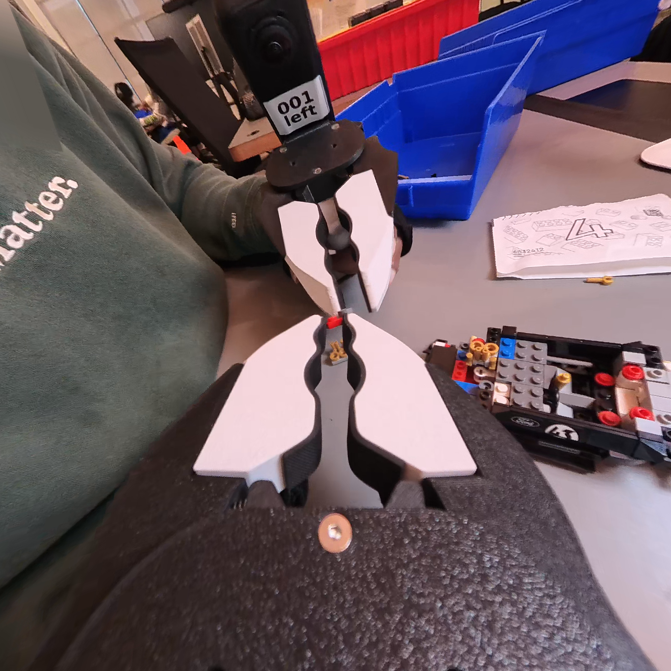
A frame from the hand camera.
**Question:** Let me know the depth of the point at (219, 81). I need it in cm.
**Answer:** 230.3

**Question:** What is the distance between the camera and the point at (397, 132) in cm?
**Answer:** 50.3

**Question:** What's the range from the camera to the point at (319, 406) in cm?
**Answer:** 8.1

